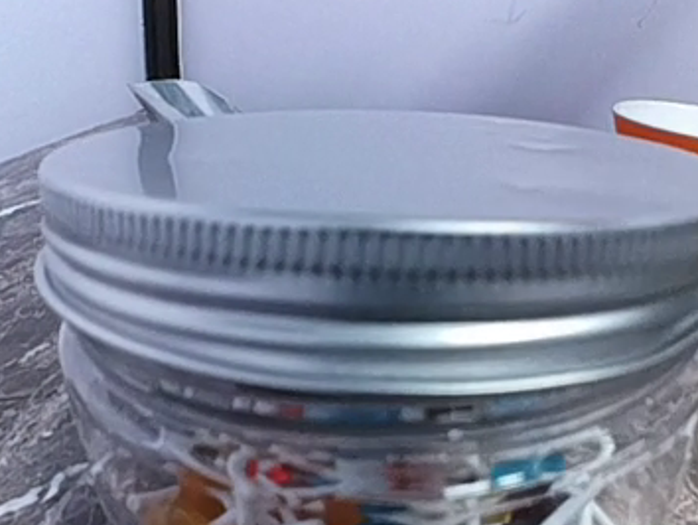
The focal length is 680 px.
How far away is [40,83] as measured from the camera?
606 millimetres

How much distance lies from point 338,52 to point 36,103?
12.17 inches

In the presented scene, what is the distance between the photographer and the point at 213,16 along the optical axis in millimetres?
734

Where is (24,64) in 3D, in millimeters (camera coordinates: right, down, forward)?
(-310, -193, 582)

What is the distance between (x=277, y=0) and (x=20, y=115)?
11.44 inches

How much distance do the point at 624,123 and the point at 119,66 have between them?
1.831 ft

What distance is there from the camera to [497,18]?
60.8 cm

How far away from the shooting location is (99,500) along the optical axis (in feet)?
0.552

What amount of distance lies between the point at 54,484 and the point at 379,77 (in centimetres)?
57.5

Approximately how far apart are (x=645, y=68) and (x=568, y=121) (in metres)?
0.091

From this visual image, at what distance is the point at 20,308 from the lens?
0.915ft

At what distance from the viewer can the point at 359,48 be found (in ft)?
2.221

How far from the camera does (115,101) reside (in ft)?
2.348

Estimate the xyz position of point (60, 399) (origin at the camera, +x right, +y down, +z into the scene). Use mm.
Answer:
(-99, 44, 213)

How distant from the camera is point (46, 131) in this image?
2.045 feet

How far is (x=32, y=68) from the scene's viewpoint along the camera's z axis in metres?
0.593

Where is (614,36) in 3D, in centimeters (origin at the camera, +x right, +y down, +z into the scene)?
(23.7, -21.3, 56.8)
